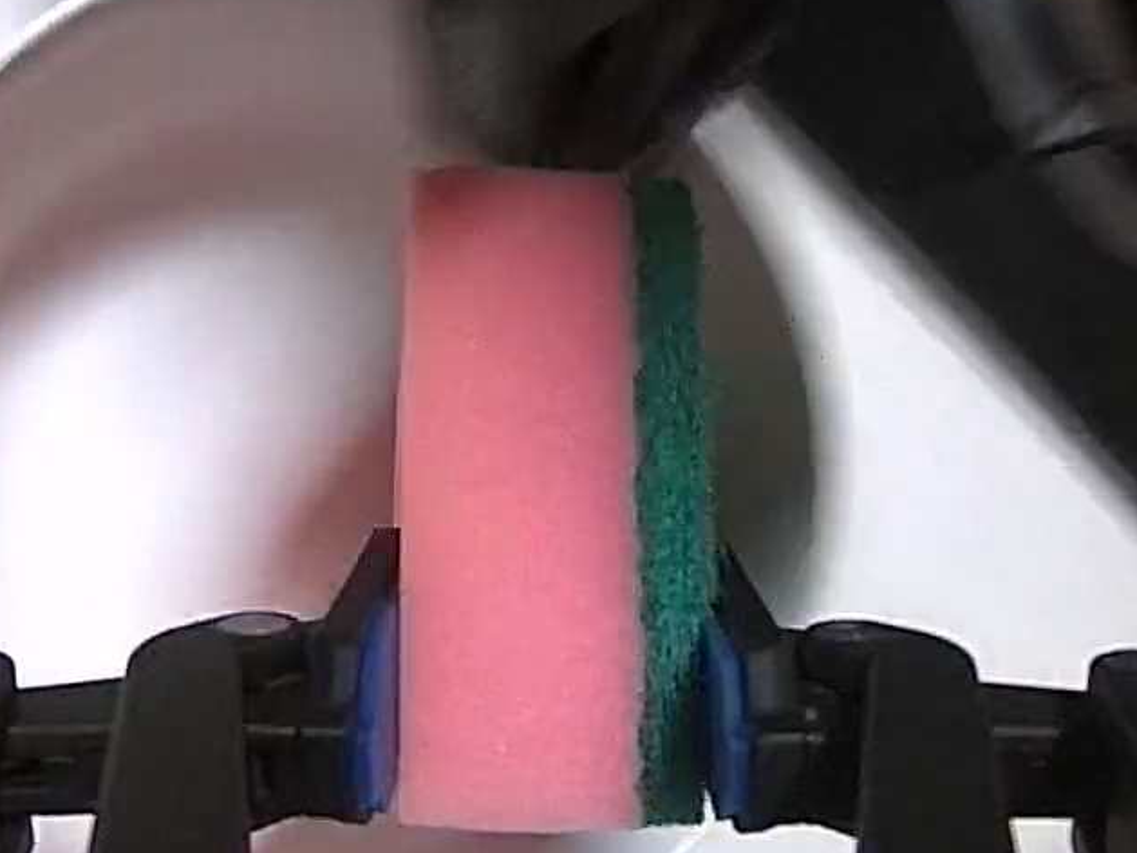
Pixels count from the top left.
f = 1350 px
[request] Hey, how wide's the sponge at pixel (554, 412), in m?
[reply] 0.028 m
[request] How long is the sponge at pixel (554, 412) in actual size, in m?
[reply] About 0.063 m, I think.
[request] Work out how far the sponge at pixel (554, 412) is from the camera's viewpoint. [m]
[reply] Its depth is about 0.124 m.
